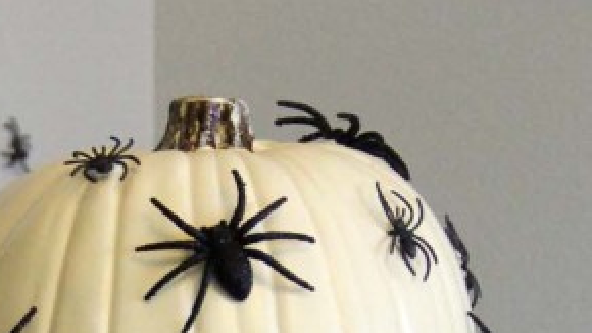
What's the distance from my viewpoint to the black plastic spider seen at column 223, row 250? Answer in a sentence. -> The black plastic spider seen at column 223, row 250 is at a depth of 144.6cm.
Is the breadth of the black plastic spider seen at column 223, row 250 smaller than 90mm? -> yes
